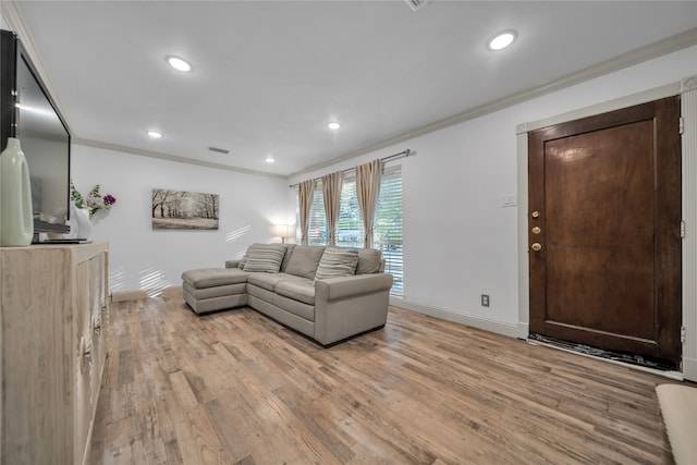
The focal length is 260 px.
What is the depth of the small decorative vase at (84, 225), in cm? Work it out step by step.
Endpoints: (82, 208), (85, 239)
Real size ≈ 21.7 cm
Apparent size = √((85 - 82)² + (239 - 208)²) = 31 px
Depth = focal length · real size / apparent size = 260 · 21.7 / 31 = 182.0 cm
